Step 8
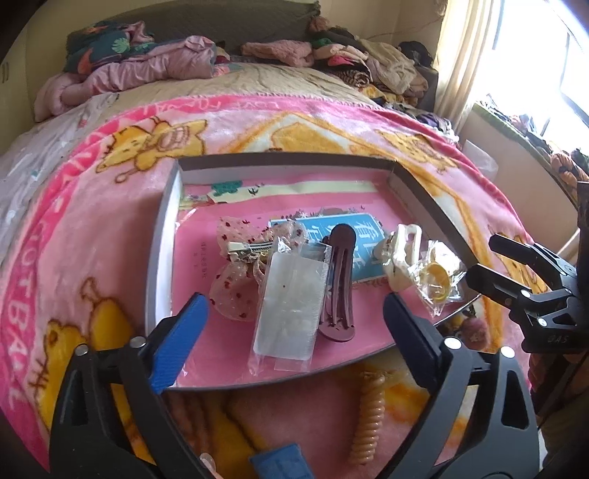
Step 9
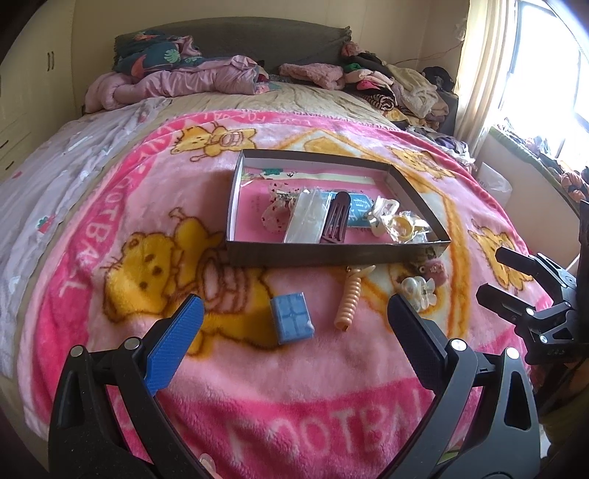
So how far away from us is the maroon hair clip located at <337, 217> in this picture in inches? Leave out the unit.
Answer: 12.2
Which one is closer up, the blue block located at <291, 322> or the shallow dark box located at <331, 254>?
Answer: blue block
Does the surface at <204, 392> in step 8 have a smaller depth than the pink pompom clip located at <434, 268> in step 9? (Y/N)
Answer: Y.
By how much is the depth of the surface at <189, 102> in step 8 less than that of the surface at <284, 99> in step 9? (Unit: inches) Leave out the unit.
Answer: 21.9
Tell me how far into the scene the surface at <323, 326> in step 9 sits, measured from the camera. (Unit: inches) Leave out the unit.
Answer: 8.3
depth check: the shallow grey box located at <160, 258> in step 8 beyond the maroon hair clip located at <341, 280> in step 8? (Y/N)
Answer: N.
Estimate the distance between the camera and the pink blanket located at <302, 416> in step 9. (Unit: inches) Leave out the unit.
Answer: 5.9
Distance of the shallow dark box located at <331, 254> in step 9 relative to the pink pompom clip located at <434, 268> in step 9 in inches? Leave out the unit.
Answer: 5.5
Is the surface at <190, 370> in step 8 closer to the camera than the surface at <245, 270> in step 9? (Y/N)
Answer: Y.
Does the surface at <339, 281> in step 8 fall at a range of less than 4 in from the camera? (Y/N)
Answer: N.
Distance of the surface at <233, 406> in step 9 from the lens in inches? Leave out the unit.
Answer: 5.4
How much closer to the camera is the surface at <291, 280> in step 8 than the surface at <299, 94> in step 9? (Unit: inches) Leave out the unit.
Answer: 37.5
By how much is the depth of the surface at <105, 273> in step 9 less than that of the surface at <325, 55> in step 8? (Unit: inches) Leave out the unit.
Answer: 39.7
